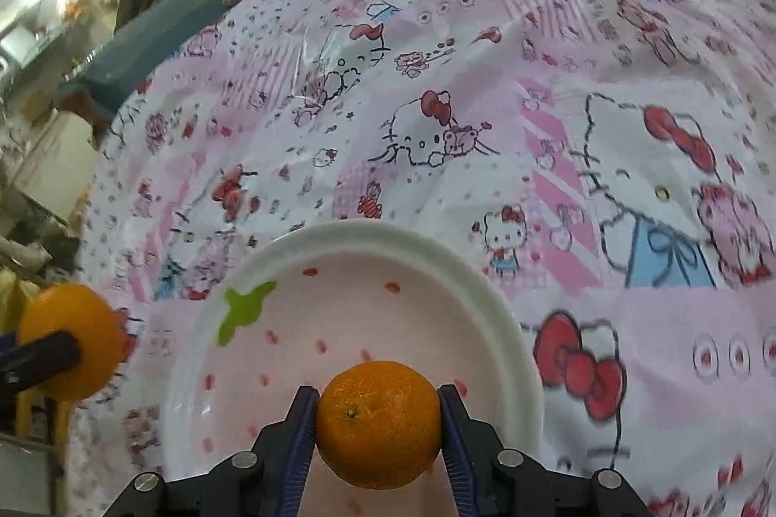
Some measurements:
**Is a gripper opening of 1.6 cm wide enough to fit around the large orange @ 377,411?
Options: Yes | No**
No

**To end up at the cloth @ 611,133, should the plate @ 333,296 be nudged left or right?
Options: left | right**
right

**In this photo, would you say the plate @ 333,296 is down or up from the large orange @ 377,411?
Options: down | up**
up

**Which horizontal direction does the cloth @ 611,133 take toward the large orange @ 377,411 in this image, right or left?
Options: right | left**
left

